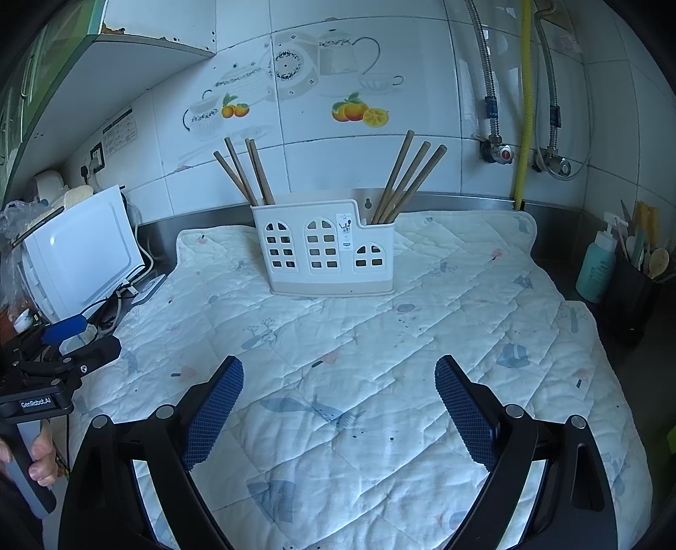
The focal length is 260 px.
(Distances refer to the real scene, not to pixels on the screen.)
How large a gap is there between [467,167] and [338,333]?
375 millimetres

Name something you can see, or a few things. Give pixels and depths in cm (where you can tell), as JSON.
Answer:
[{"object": "cream utensil holder", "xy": [330, 250], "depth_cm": 34.4}, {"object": "white appliance", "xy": [80, 250]}, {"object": "quilted white mat", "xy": [380, 360], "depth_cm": 27.0}, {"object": "teal bottle", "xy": [596, 267]}]

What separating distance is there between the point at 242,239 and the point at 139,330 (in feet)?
0.911

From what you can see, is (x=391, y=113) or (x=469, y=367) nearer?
(x=469, y=367)

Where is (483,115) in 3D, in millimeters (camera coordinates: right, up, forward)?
(264, 311, 336)

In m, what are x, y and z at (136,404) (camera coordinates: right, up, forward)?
(-0.244, -0.141, 0.222)

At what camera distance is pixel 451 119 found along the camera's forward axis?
1.172 feet

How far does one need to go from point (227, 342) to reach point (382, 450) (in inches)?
9.13

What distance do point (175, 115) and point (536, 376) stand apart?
2.558ft

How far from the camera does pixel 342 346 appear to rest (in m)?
0.294

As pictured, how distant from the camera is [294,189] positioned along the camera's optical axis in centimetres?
48.1

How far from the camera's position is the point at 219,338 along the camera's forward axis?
0.321 metres

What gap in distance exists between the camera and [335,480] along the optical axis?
6.47 inches

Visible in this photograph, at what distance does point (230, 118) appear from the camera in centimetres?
40.9

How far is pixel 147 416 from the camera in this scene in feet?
0.690

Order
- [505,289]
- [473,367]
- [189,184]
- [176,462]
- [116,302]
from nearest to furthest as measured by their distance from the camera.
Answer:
[176,462]
[473,367]
[505,289]
[116,302]
[189,184]

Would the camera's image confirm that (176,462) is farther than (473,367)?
No

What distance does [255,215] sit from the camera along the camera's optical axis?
1.104 feet
